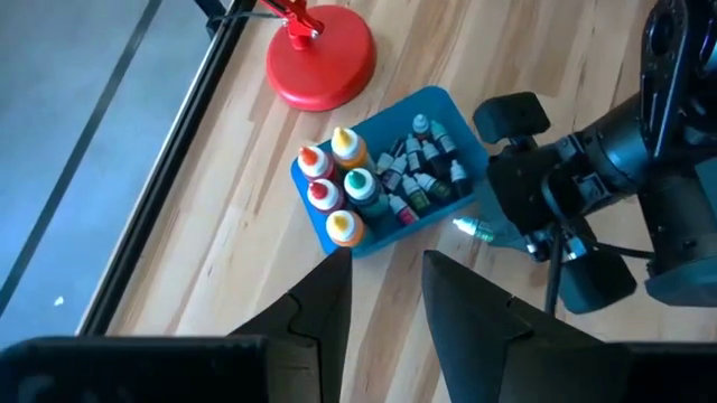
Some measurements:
Prompt: quick check: the orange-yellow bottle at 350,149 left or right of the tool tip
Response: left

Prompt: How far is the orange-yellow bottle at 350,149 in front of your fingers, counting only the direction they point? (Unit: mm) A rough figure will do.
Response: 251

